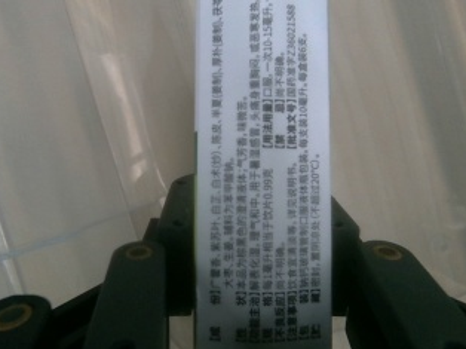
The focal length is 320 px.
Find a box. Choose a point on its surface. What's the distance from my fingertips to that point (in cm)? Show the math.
Where the fingertips would meet: pixel (238, 196), depth ≈ 11.2 cm
Box: pixel (261, 178), depth ≈ 6.9 cm
Forward = object depth - fingertip depth = 6.9 - 11.2 = -4.3 cm
Right of the fingertips ≈ 0.2 cm
Down from the fingertips ≈ -0.6 cm
Distance = √(forward² + right² + down²) = √((-4.3)² + 0.2² + (-0.6)²) = 4.3 cm
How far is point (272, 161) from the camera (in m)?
0.070
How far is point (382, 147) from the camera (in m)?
0.164
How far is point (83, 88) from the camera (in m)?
0.164
